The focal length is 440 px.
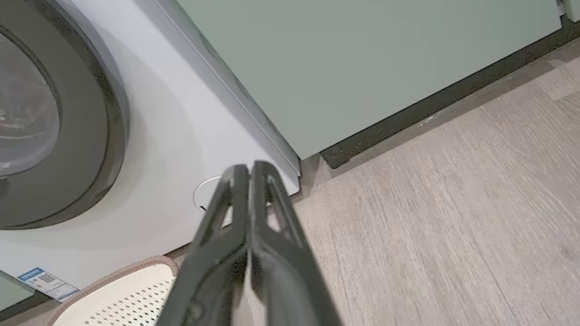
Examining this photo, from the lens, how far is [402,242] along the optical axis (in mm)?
656

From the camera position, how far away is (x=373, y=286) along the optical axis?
0.636 metres

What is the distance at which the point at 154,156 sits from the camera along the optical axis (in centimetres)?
69.3

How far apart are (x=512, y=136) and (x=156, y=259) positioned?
22.07 inches

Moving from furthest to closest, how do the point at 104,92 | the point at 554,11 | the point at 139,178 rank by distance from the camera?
the point at 139,178 > the point at 554,11 > the point at 104,92

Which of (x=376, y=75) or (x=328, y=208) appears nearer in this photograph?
(x=376, y=75)

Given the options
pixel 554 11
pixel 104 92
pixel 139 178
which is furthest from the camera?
pixel 139 178

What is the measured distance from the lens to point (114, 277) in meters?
0.700

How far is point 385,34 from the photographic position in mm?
600

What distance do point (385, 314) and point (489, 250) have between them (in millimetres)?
155

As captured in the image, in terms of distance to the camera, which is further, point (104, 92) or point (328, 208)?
point (328, 208)

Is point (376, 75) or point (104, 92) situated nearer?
point (104, 92)

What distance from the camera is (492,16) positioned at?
605 millimetres

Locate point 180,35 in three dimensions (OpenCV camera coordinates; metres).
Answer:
(-0.148, -0.171, 0.564)

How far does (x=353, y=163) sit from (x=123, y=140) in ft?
1.339

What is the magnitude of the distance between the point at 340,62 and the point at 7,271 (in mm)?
790

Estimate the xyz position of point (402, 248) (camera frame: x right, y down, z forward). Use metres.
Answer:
(0.157, 0.119, 0.648)

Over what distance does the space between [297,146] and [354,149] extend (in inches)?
4.77

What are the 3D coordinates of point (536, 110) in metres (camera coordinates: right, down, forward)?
(0.369, -0.080, 0.679)

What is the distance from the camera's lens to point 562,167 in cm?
60.5

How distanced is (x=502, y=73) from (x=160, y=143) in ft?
1.844

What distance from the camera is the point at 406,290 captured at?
2.000 ft

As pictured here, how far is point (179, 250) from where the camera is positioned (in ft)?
2.976
